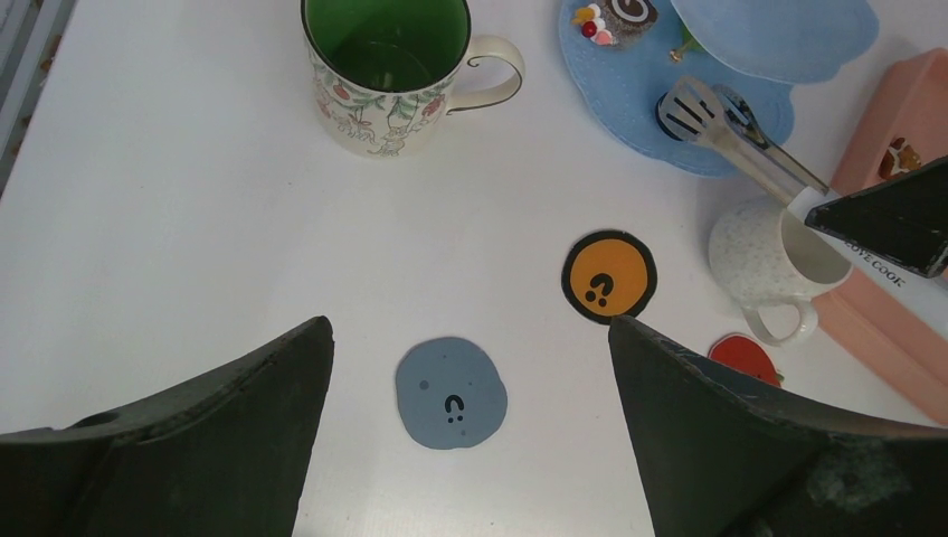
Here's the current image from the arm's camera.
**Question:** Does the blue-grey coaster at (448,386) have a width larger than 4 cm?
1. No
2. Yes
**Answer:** 2.

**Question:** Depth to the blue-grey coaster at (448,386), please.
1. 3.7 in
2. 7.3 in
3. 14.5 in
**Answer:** 3.

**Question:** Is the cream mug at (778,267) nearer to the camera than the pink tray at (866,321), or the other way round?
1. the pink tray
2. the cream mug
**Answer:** 2.

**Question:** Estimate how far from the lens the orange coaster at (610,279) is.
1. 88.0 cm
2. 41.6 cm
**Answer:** 2.

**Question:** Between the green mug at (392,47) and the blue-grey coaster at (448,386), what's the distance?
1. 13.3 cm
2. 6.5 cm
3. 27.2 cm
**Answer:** 3.

